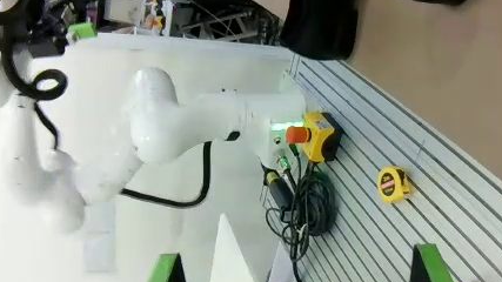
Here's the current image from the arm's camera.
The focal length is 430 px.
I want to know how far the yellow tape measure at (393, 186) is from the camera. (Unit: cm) Roughly 68.5 cm from the viewpoint.
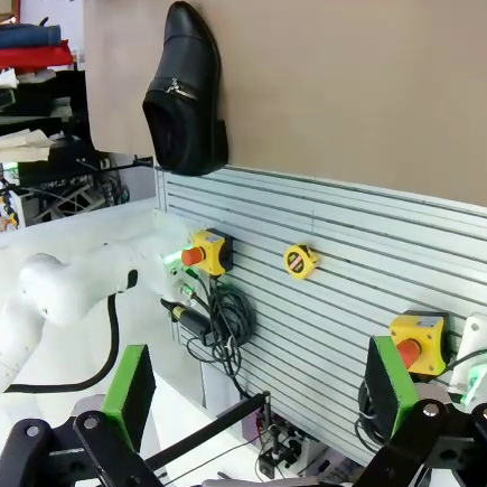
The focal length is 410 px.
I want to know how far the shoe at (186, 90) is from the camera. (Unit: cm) Roughly 53.0 cm from the viewpoint.
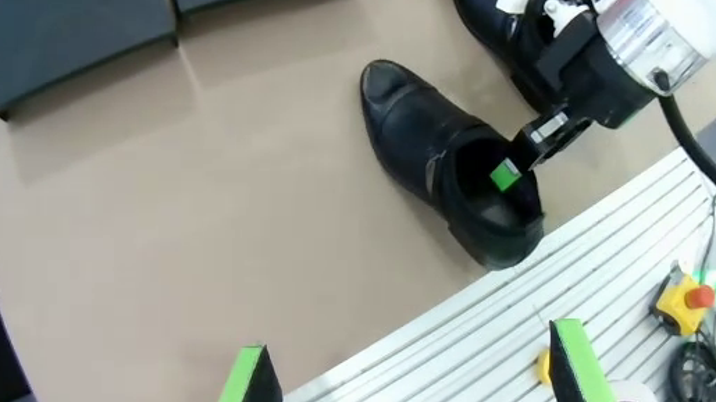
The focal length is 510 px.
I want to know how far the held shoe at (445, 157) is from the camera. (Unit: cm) Roughly 45.8 cm from the viewpoint.
